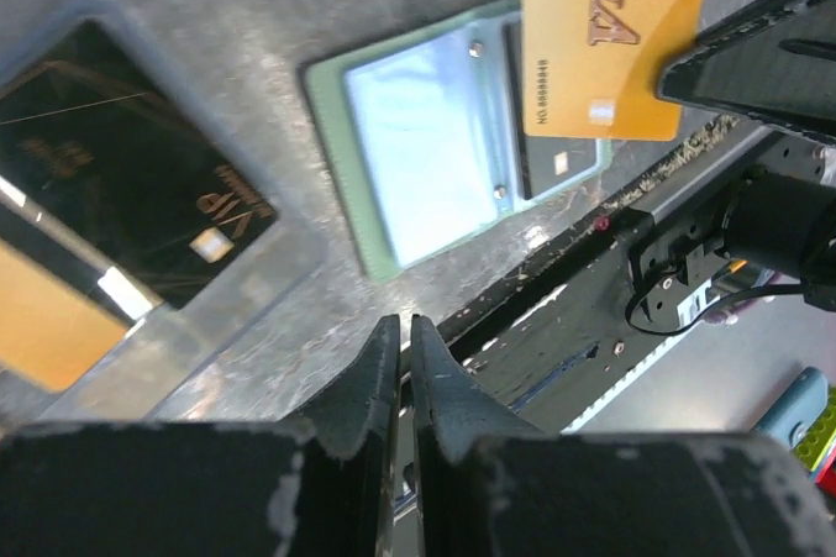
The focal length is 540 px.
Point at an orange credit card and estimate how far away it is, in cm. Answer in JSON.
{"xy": [609, 12], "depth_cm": 16.5}
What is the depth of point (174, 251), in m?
0.191
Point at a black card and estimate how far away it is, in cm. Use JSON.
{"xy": [82, 134], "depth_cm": 16.7}
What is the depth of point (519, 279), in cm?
31.6
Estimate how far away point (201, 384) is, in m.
0.238
